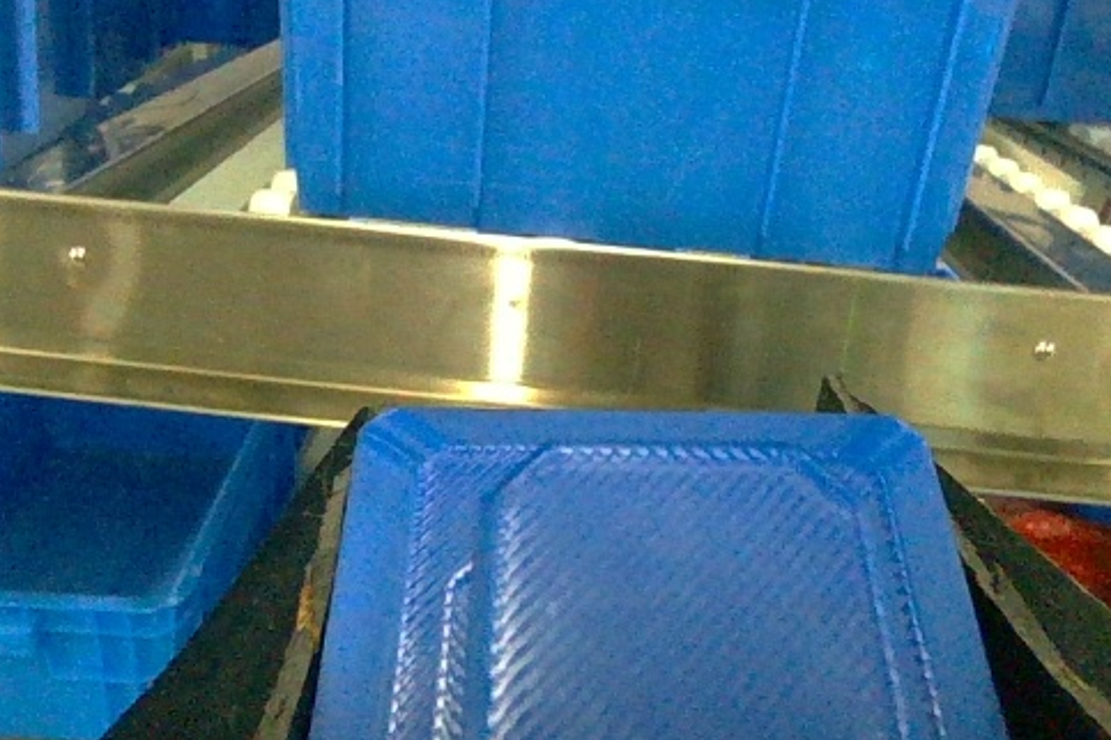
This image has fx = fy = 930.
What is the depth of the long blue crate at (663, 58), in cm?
40.7
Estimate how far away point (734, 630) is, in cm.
6.4
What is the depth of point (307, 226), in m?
0.39
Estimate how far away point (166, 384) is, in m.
0.42
